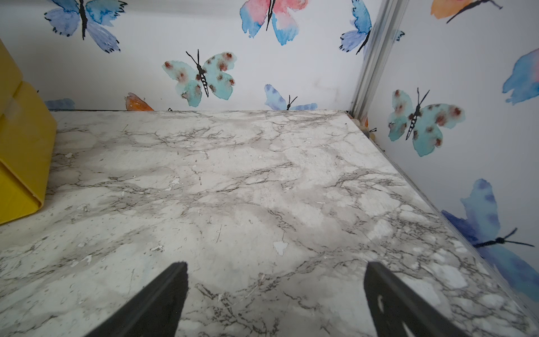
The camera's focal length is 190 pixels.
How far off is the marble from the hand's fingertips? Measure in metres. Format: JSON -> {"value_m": 0.152}
